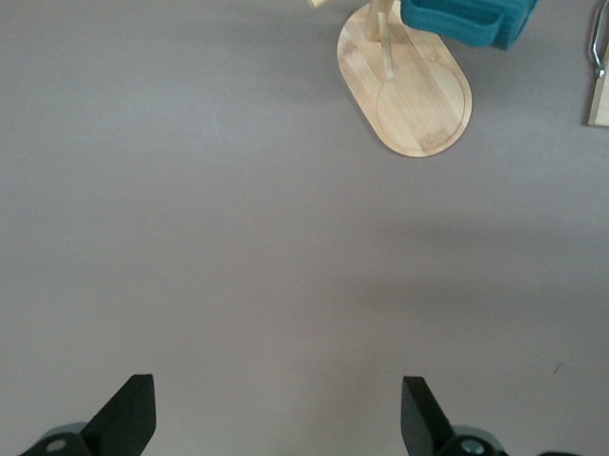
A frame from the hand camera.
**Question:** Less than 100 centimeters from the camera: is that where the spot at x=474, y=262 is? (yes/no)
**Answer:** yes

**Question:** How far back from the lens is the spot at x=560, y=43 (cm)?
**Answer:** 56.6 centimeters

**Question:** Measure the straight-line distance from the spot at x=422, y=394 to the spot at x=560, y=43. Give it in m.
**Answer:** 0.610 meters

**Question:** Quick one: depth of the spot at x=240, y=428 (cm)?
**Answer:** 67.4 centimeters

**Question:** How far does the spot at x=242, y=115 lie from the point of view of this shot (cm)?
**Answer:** 60.2 centimeters

